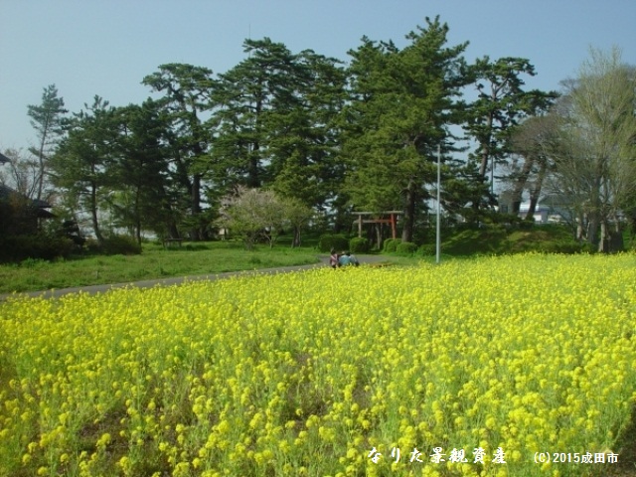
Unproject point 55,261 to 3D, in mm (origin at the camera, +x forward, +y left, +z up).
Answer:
(20859, 9218, -819)

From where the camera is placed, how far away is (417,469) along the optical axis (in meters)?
3.62

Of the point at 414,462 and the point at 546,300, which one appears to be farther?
the point at 546,300

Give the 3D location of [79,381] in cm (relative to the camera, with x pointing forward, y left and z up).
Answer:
(502, 202, -120)

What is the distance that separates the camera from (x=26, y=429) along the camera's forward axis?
4145 mm

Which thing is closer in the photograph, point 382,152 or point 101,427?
point 101,427

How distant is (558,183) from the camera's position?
31.3 meters

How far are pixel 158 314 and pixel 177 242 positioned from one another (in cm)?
3156

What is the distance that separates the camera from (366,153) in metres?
33.6

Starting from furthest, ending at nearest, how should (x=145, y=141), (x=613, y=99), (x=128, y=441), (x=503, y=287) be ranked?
(x=145, y=141) → (x=613, y=99) → (x=503, y=287) → (x=128, y=441)

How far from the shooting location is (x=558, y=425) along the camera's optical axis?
4.15 meters

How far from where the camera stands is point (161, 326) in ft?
23.0

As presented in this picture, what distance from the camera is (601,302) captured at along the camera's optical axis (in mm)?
8719

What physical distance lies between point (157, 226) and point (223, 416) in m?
34.6

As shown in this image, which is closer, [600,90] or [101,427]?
[101,427]

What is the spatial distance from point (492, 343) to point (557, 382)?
113 cm

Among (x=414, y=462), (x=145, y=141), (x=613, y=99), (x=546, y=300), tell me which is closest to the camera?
(x=414, y=462)

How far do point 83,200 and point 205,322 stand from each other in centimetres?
3093

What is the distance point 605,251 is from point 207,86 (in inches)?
1084

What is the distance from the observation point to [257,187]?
39.9 meters

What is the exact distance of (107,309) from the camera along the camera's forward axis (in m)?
8.91

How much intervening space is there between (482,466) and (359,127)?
34.4 metres

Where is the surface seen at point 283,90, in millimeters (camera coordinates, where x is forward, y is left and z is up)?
(40250, 2320, 9986)
